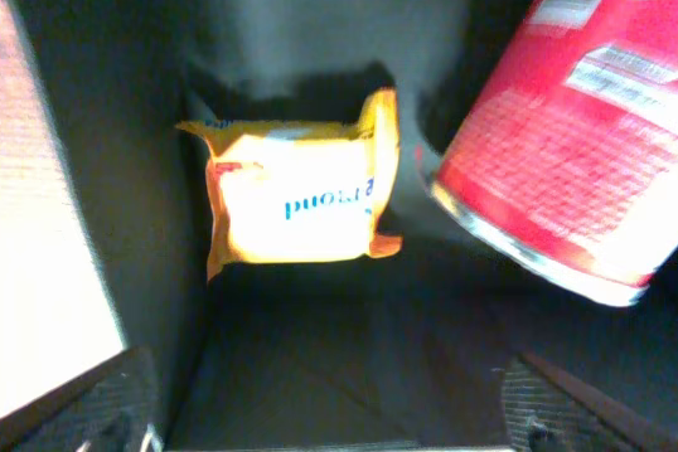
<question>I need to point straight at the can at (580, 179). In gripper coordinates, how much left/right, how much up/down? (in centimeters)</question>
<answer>Aligning the claw with the can at (580, 179) in the gripper's frame takes 6.0 cm right and 4.0 cm up.</answer>
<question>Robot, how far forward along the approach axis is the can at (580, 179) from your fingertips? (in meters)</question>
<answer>Along the tool axis, the can at (580, 179) sits beyond the tool tip by 0.019 m.</answer>
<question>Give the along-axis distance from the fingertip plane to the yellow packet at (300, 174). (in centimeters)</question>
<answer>In the pointing direction, the distance still to close between the jaws and the yellow packet at (300, 174) is 5.9 cm.</answer>
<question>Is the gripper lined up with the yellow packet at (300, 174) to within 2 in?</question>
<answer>Yes</answer>
